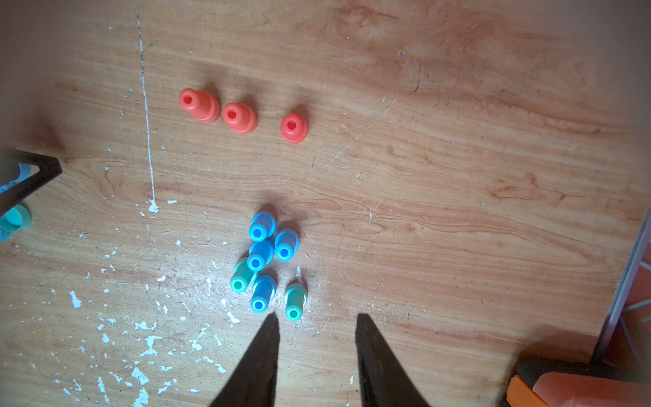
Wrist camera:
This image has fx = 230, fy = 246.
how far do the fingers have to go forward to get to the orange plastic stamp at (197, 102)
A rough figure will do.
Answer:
6 inches
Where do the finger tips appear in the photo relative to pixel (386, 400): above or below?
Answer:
above
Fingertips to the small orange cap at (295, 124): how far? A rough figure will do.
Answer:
6 inches
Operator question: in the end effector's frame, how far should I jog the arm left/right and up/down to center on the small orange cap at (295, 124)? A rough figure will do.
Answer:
1 inch left, 2 inches up
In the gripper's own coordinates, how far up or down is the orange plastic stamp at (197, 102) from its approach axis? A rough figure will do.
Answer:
3 inches up
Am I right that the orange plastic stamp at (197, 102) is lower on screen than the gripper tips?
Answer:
no
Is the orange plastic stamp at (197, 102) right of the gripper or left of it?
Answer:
left
